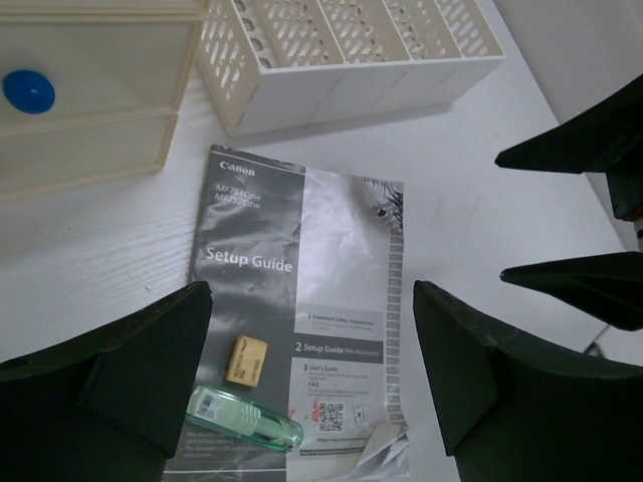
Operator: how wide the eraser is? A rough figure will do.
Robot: 2 cm
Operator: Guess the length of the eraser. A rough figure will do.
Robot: 3 cm
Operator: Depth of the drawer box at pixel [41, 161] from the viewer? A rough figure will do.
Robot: 24 cm
